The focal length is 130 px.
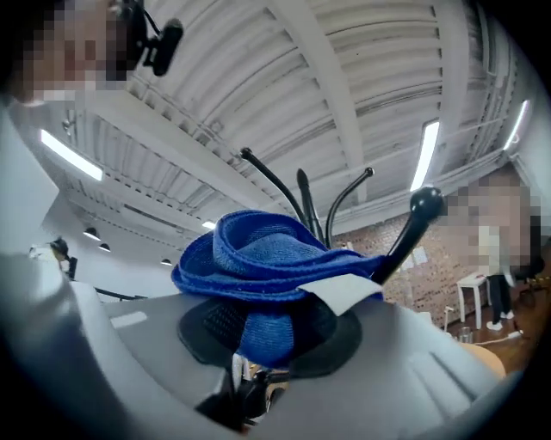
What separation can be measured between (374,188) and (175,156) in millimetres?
3092

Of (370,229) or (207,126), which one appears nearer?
(207,126)

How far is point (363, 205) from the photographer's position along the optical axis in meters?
1.981

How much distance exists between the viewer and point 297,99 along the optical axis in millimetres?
971

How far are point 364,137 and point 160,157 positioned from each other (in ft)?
8.690

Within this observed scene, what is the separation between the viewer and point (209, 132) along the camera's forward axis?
1202 mm

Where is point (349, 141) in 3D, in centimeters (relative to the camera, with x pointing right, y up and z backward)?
(78.7, 78.4, -113.0)

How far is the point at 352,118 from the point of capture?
89.4 cm

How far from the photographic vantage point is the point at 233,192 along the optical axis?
1622 mm

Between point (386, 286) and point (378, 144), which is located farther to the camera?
point (386, 286)

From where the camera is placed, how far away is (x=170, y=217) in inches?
93.12

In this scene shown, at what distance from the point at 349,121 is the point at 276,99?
70.4cm

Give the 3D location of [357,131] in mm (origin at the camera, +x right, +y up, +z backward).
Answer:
(803, 825, -991)

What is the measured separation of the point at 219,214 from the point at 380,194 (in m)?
3.471

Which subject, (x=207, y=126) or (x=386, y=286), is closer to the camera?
(x=207, y=126)

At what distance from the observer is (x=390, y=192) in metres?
2.188

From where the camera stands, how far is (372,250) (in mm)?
2011
